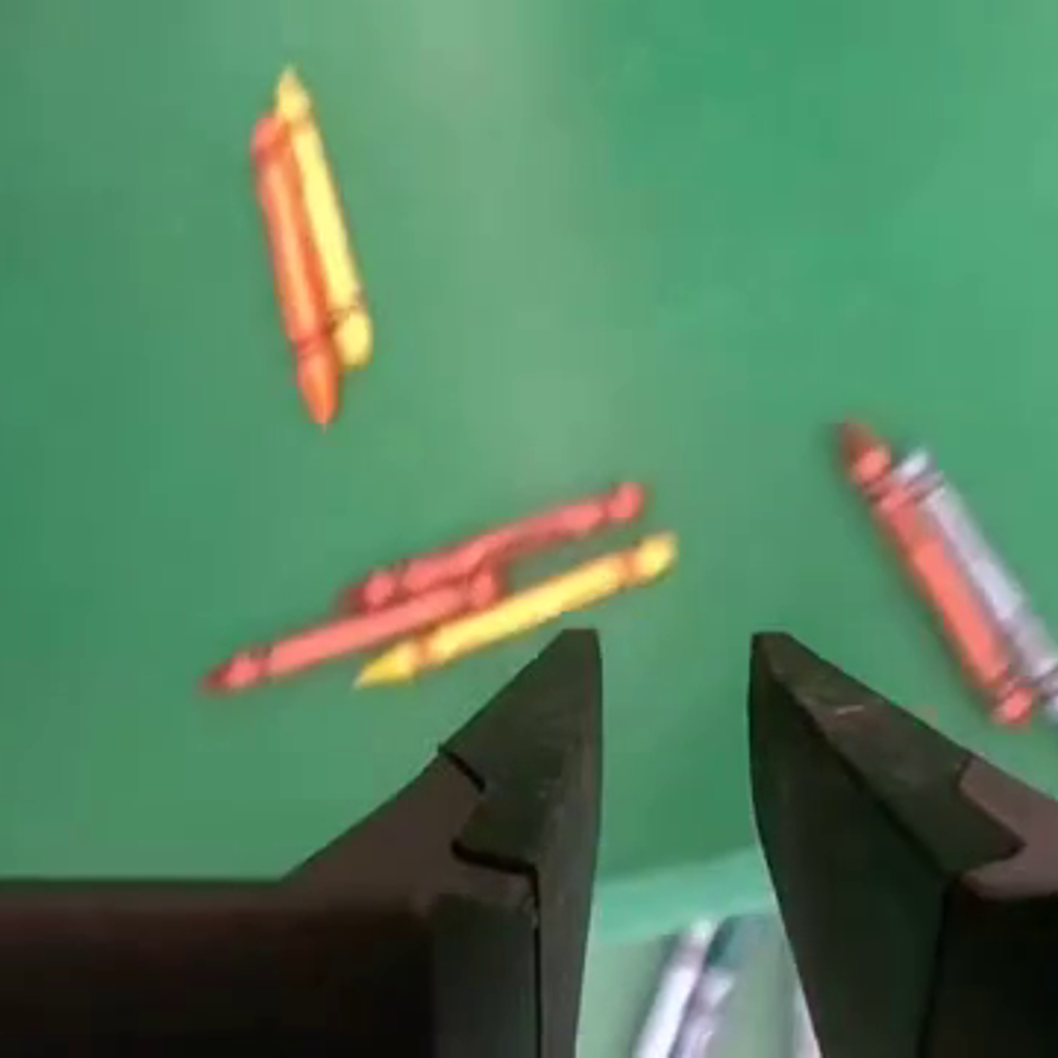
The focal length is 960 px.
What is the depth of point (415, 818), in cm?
6.5
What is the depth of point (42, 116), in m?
0.30
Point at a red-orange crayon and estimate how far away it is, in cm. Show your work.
Pixel: (565, 524)
Edges: (348, 599), (645, 495)
Size in the image = √((645 - 348)² + (599 - 495)²) = 315 px
Actual size ≈ 8.8 cm
Distance from the camera = focal length × actual size / size in the image = 960 × 8.8 / 315 = 26.8 cm
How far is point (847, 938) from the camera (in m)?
0.08
